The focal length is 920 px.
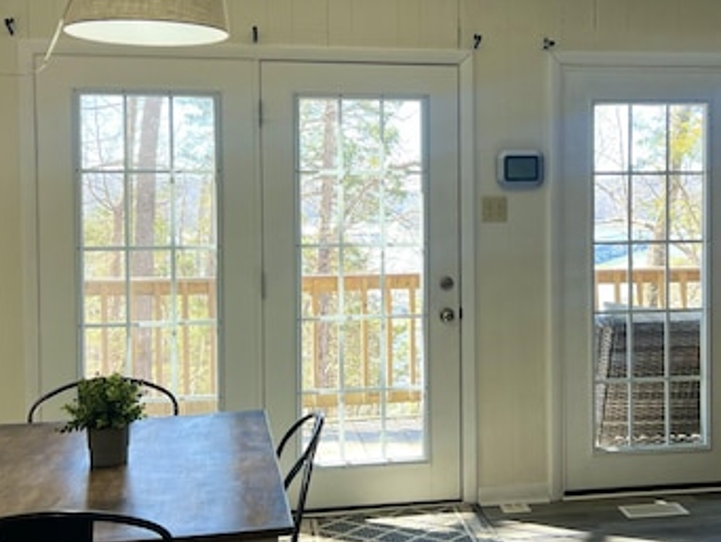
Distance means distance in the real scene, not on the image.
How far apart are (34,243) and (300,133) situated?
1196 millimetres

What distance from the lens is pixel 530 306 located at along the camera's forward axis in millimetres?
4224

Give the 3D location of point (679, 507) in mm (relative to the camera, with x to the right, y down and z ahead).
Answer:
(1450, 1072, 4096)

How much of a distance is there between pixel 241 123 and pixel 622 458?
235 centimetres

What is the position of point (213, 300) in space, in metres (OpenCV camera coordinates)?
(-0.63, 0.13, 4.07)

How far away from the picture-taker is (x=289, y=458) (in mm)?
4107

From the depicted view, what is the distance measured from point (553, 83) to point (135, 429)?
2408mm

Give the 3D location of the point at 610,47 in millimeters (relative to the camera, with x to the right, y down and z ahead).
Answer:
(1159, -1038, 4140)

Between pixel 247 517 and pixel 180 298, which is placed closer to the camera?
pixel 247 517

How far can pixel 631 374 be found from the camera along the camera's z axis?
14.1ft

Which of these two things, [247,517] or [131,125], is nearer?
[247,517]

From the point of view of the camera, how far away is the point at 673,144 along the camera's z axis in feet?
13.8

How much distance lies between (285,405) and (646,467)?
173 centimetres

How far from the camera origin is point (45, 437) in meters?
2.80

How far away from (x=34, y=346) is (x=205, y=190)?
956 mm

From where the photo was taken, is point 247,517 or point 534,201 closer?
point 247,517

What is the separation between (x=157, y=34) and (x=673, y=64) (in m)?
2.59

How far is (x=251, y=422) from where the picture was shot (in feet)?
9.57

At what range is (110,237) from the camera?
4005mm

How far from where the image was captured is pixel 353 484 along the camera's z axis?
419cm

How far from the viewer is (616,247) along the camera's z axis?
423 cm
